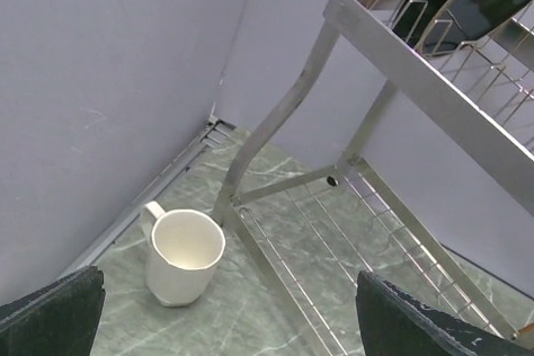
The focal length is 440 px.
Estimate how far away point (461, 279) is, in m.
0.670
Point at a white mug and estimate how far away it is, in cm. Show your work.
Location: (186, 241)
Edge pixels: (182, 210), (182, 304)
Size in pixels = 304 − 210 = 94 px
Real size ≈ 11.6 cm
Distance from the camera = focal length × real size / size in pixels = 440 × 11.6 / 94 = 54.3 cm
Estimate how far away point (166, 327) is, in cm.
54.5
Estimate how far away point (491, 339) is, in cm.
8.9
